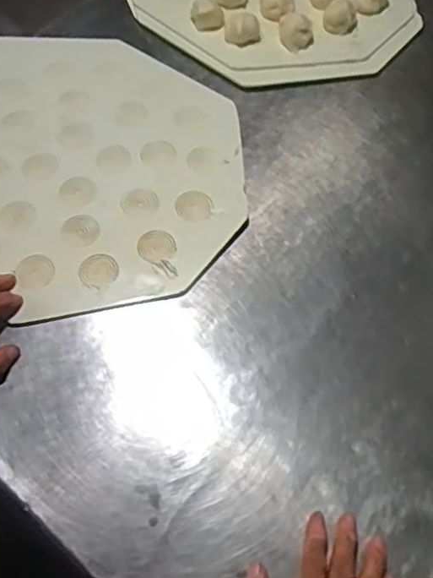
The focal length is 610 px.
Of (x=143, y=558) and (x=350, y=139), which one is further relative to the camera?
(x=350, y=139)

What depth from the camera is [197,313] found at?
65.2 centimetres

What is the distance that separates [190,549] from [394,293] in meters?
0.34

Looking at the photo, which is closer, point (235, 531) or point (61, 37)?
point (235, 531)

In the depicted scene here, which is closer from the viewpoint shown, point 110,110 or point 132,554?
point 132,554

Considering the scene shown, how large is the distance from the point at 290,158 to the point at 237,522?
43.1cm

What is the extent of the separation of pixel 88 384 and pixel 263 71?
48.3 cm

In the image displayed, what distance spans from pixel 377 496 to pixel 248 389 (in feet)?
0.50

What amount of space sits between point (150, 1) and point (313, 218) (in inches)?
15.90

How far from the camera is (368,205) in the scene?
0.74m

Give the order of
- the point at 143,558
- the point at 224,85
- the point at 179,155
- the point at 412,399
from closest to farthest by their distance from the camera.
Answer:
the point at 143,558 < the point at 412,399 < the point at 179,155 < the point at 224,85

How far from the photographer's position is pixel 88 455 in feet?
1.91

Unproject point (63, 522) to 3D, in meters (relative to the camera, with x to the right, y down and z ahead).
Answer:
(-0.137, 0.208, 0.552)

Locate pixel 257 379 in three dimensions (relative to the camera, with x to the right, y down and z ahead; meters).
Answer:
(0.042, 0.091, 0.630)

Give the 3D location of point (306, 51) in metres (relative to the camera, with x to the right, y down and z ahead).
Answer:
(0.123, -0.323, 0.824)

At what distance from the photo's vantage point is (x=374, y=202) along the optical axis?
0.75 meters

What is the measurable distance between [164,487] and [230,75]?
0.54 meters

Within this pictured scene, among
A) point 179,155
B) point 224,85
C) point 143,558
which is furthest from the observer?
point 224,85

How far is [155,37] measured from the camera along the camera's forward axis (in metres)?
0.84

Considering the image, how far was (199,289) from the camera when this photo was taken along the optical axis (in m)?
0.67

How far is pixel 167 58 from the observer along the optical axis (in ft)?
2.72

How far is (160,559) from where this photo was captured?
0.54 m

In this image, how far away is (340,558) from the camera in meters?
0.54
